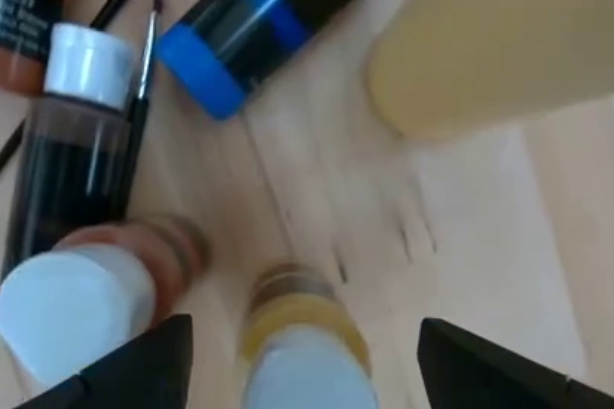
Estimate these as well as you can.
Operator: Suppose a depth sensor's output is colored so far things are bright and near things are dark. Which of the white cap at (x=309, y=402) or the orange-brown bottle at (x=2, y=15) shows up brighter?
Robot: the orange-brown bottle
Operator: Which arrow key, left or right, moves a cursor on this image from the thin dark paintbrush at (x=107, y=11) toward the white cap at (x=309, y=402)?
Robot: right
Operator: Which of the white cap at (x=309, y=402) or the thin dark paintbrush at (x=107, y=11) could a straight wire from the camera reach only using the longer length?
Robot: the thin dark paintbrush
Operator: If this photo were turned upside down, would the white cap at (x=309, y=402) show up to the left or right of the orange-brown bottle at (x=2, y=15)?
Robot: left
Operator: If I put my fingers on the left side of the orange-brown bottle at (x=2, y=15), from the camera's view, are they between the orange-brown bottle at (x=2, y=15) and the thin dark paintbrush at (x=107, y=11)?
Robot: no
